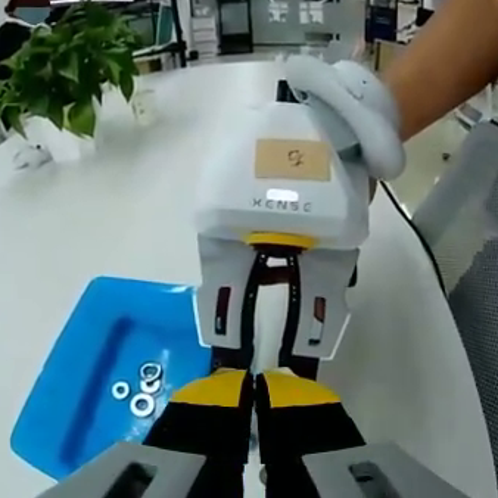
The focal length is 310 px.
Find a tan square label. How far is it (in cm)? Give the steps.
Pixel: (293, 158)
Opposite edges: (255, 158), (330, 161)
Span in the image = √((330 − 255)² + (161 − 158)²) = 75 px
Actual span ≈ 2.7 cm
Distance = focal length × actual span ÷ span in the image = 310 × 2.7 ÷ 75 = 11.2 cm
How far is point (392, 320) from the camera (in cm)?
25.3
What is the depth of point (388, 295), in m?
0.276
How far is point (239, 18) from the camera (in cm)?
513.2
